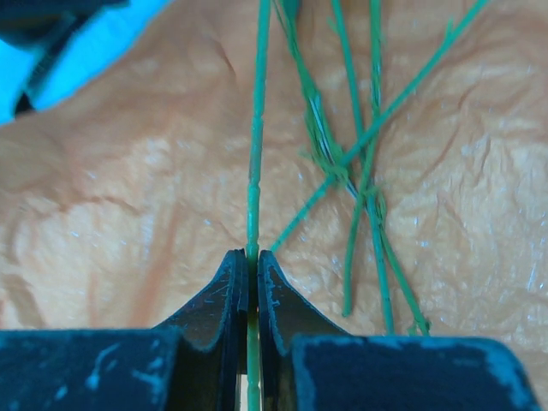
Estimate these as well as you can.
If you stretched a string from the point at (231, 336) straight to the point at (68, 101), how long would it be? No need to be exact. -> 34 cm.
how far away is the point at (68, 101) from the camera in this shot
No need to be exact. -> 33 cm.
how far away is the point at (384, 106) from the camera in this shot
No need to be exact. -> 23 cm.
The point at (84, 245) or the point at (231, 336): which one is nearer the camera? -> The point at (231, 336).
For this image, determine the depth of the point at (23, 80). No need to be exact. -> 38 cm.
does the point at (388, 22) sit further than 30 cm away from the lens -> No.
